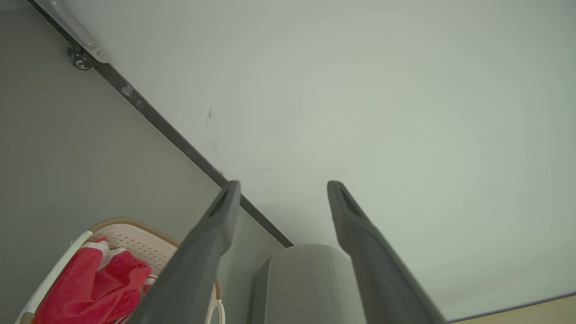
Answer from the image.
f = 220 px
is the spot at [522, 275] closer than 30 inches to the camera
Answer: no
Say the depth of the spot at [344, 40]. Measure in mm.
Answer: 582 millimeters
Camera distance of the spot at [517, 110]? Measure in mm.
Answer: 657 millimeters
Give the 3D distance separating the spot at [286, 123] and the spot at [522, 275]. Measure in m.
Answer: 1.61 meters
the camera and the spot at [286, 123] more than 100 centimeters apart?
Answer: no
